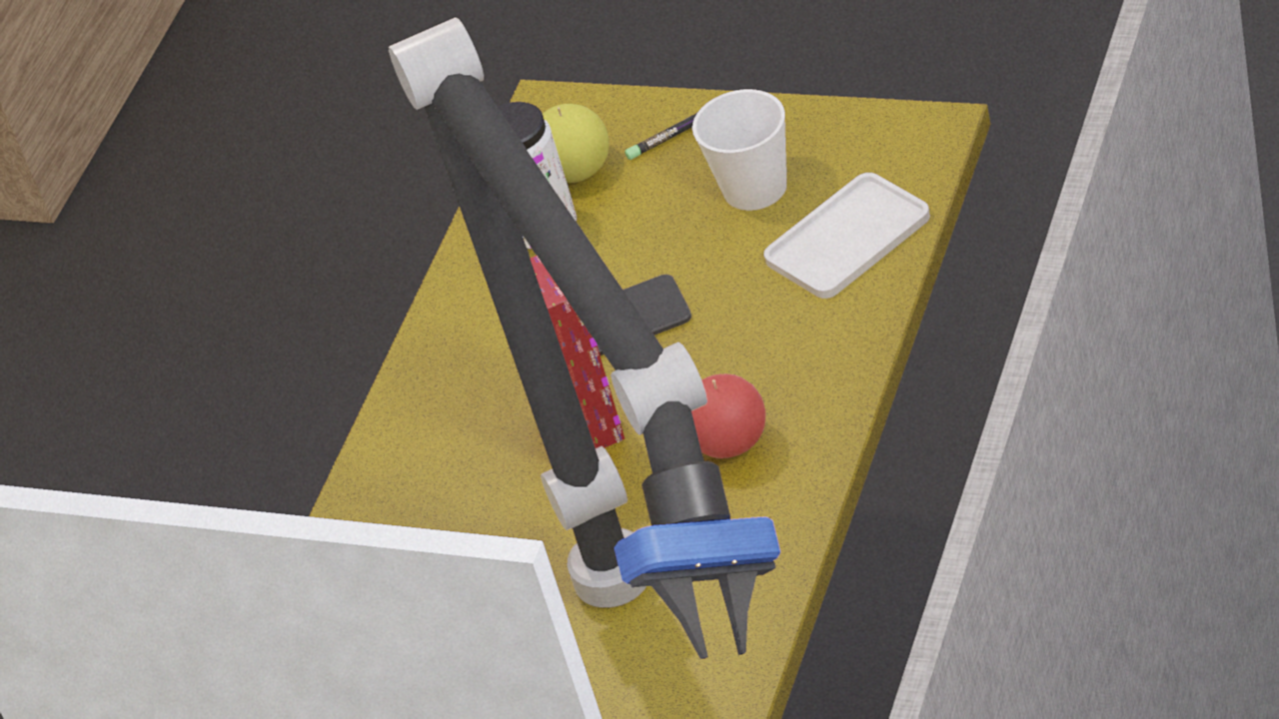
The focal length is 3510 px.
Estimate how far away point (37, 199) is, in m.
4.827
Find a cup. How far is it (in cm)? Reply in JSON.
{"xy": [744, 147], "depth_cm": 347.3}
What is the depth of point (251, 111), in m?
4.945
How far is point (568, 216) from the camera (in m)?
2.760
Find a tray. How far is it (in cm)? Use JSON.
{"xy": [846, 235], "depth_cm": 338.9}
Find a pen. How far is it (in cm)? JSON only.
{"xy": [660, 137], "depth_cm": 353.8}
